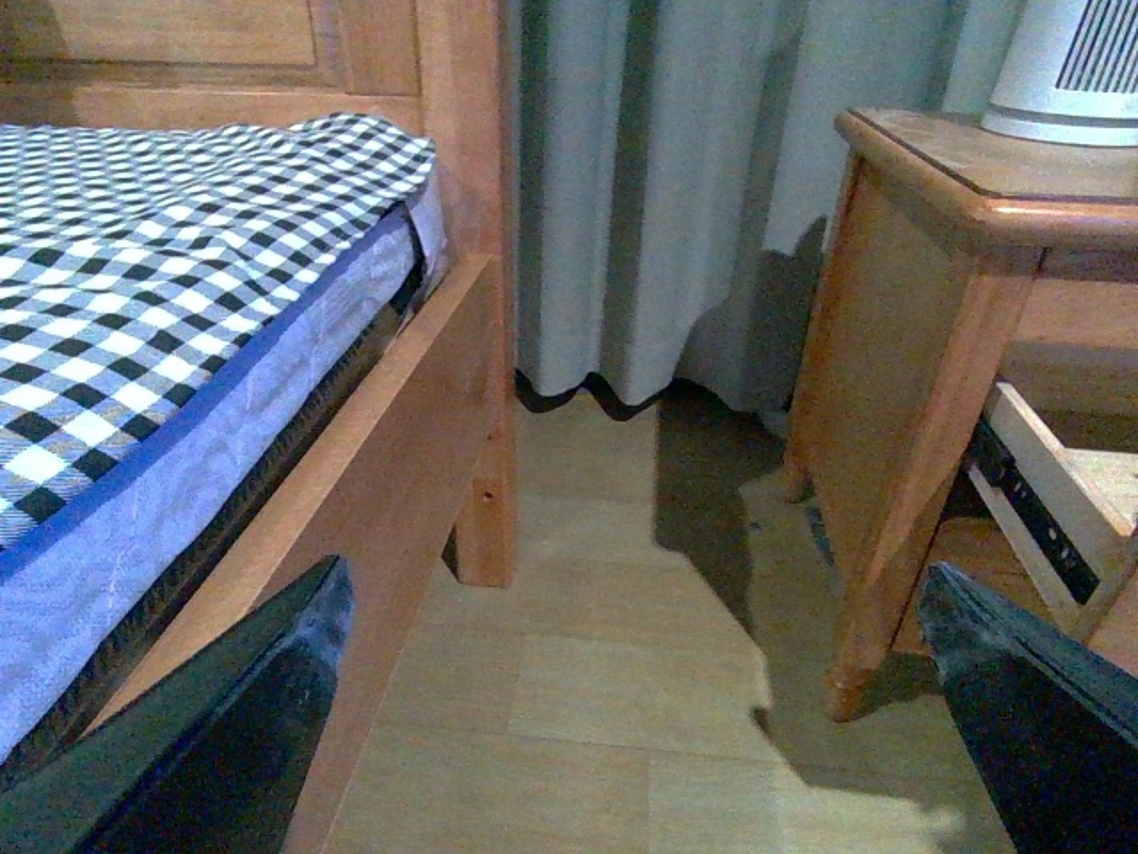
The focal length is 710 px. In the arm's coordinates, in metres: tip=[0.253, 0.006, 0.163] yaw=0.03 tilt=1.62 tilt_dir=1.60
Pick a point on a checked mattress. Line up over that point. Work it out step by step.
Checked mattress: pixel (159, 287)
Spot straight below the gripper: below the image
Offset right in the image ≈ -0.160 m
Offset up in the image ≈ 0.181 m
Image right, in the arm's axes = (cos(yaw), sin(yaw)) = (cos(0.03), sin(0.03)) = (1.000, 0.030)
Image up, in the arm's axes = (-sin(yaw), cos(yaw)) = (-0.030, 1.000)
Move = offset right × image right + offset up × image up = -0.160 × (1.000, 0.030) + 0.181 × (-0.030, 1.000) = (-0.165, 0.176) m
New position = tip + move = (0.253, 0.006) + (-0.165, 0.176) = (0.088, 0.182) m
Length of the move = √((-0.165)² + 0.176²) = 0.241 m
Already lined up (within 0.02 m)? 0.241 ≥ 0.02, so no
